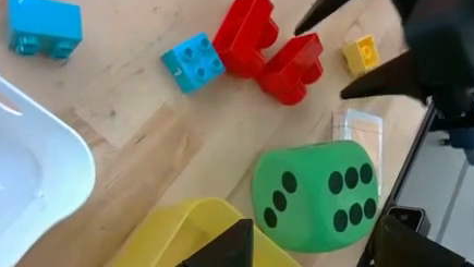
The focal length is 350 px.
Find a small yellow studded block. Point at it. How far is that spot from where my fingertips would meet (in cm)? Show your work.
Where the fingertips would meet: pixel (313, 231), depth ≈ 11.0 cm
Small yellow studded block: pixel (361, 53), depth ≈ 37.9 cm
Forward = object depth − fingertip depth = 37.9 − 11.0 = 26.9 cm
Right of the fingertips ≈ 7.6 cm
Down from the fingertips ≈ -14.4 cm
Total distance = √(forward² + right² + down²) = √(26.9² + 7.6² + (-14.4)²) = 31.4 cm
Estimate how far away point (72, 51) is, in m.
0.20
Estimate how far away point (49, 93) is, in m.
0.21
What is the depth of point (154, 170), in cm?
25.2
